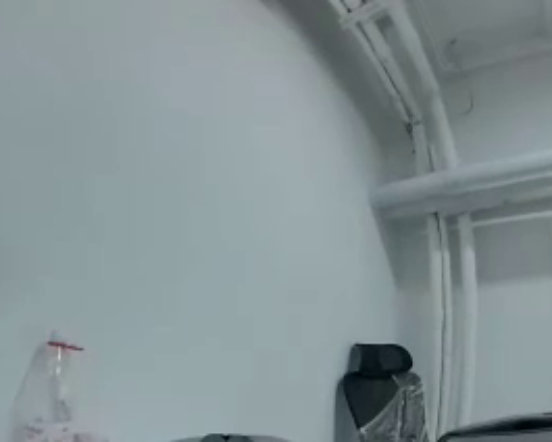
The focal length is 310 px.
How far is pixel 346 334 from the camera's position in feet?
4.828

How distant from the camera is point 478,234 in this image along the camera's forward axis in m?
2.007

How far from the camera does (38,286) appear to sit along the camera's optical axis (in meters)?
0.483

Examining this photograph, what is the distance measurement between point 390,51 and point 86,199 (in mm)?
1941

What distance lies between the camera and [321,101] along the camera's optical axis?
5.757ft

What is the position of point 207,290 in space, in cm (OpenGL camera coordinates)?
(-18.6, -18.9, -82.8)

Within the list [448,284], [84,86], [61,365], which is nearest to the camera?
[61,365]

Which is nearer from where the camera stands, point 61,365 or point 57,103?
point 61,365

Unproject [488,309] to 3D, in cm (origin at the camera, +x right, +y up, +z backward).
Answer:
(134.9, -49.8, -178.5)

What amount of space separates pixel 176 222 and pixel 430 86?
2.048 meters

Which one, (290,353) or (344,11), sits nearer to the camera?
(290,353)

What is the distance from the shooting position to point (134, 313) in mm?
636

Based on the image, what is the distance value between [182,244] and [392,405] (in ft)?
4.165

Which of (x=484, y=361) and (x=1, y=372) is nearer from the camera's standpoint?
(x=1, y=372)

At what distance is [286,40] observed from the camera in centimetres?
160.1

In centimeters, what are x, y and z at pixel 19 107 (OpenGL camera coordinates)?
(-51.4, 26.2, -52.4)

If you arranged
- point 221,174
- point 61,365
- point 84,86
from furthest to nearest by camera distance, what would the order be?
point 221,174
point 84,86
point 61,365

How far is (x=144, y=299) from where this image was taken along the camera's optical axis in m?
0.666

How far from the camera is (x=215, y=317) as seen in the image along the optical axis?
2.723 ft

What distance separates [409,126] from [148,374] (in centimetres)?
242.1

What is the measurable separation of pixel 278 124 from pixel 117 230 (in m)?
0.868

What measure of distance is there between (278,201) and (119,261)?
68.0cm

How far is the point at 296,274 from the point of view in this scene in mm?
1205
